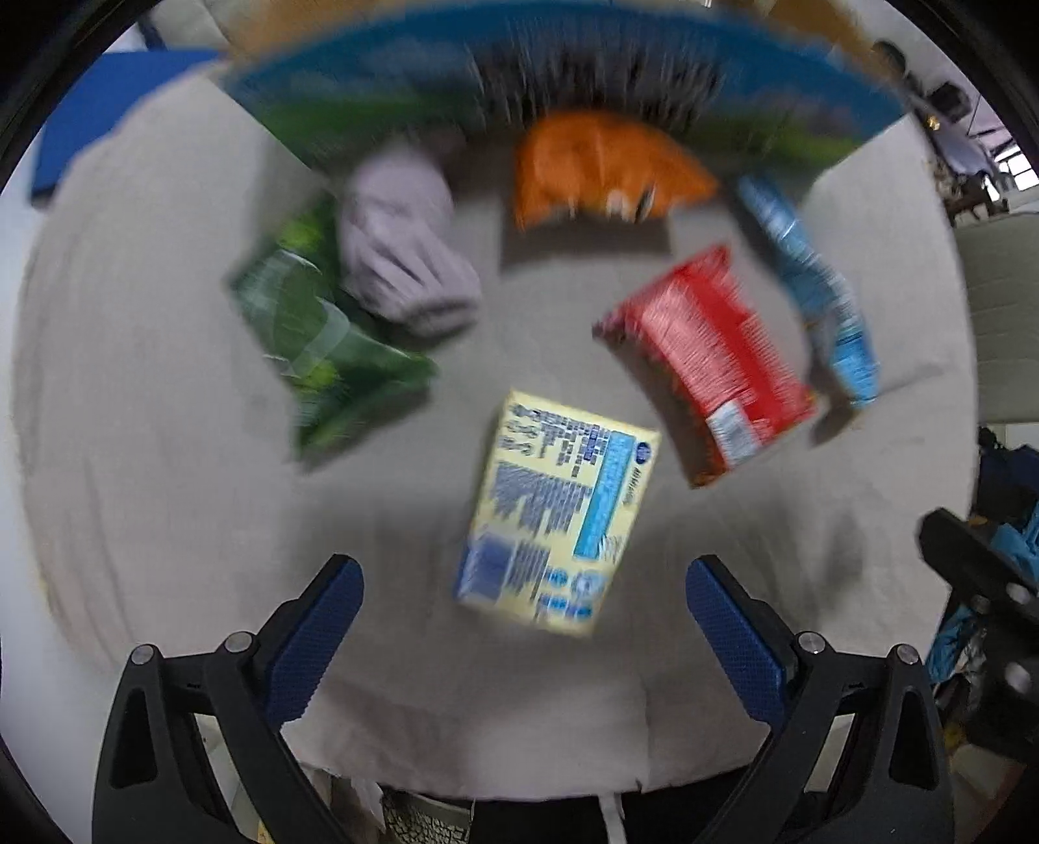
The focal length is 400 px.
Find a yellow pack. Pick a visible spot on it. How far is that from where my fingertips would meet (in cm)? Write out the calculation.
Where the fingertips would meet: at (523, 546), depth ≈ 13.1 cm
Yellow pack: at (556, 513), depth ≈ 16.5 cm
Forward = object depth - fingertip depth = 16.5 - 13.1 = 3.4 cm
Right of the fingertips ≈ 1.4 cm
Down from the fingertips ≈ -0.5 cm
Total distance = √(forward² + right² + down²) = √(3.4² + 1.4² + (-0.5)²) = 3.7 cm
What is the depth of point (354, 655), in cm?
17.3
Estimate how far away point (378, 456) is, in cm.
16.6
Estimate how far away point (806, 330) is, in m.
0.156
